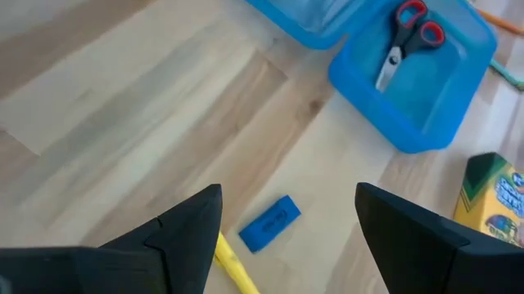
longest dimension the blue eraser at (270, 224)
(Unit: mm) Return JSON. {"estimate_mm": 49}
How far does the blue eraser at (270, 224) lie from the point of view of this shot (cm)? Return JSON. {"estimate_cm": 20.7}
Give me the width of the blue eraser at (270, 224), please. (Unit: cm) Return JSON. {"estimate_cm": 1.9}
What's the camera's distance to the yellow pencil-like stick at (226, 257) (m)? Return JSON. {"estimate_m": 0.191}
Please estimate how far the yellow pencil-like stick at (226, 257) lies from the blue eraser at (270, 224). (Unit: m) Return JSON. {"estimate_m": 0.041}
